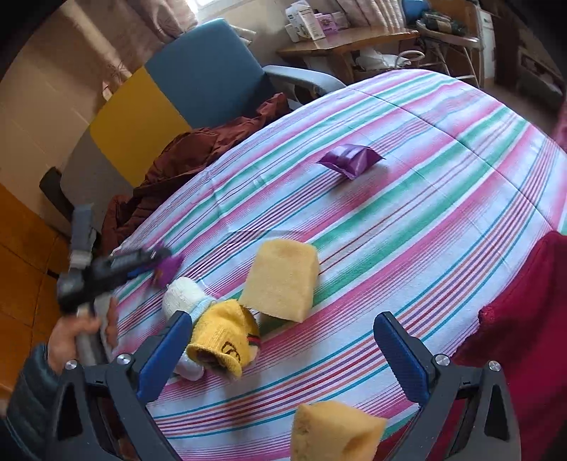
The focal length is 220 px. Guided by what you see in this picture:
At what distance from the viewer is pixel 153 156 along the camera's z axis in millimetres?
748

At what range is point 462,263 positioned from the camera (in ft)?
0.462

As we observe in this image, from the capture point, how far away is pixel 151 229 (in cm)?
37.8

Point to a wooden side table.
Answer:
[340, 38]

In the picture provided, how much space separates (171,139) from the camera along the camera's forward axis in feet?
2.392

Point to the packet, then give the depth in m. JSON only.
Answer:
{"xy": [168, 266], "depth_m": 0.286}

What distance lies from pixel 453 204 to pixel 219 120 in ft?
2.816

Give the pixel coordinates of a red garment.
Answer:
(524,319)

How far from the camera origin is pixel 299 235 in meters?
0.229

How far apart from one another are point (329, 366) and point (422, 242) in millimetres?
134

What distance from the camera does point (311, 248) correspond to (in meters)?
0.178

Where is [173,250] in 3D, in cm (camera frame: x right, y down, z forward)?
(-17.3, 0.4, 31.4)

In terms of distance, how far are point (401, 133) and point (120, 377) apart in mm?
349

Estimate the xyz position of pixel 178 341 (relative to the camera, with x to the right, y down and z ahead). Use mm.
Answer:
(-51, 46, 92)

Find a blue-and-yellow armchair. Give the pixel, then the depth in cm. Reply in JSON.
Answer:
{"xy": [198, 82], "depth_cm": 61.4}

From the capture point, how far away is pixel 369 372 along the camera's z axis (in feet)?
0.453

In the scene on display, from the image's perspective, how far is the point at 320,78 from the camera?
1.431ft

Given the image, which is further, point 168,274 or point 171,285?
point 168,274

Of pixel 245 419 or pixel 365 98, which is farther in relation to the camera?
pixel 365 98

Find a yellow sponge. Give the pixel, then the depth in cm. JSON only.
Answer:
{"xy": [283, 278], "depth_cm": 16.9}

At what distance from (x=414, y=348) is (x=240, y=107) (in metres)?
0.924

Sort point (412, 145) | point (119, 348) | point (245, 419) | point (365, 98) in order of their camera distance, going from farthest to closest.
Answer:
point (365, 98) → point (119, 348) → point (412, 145) → point (245, 419)
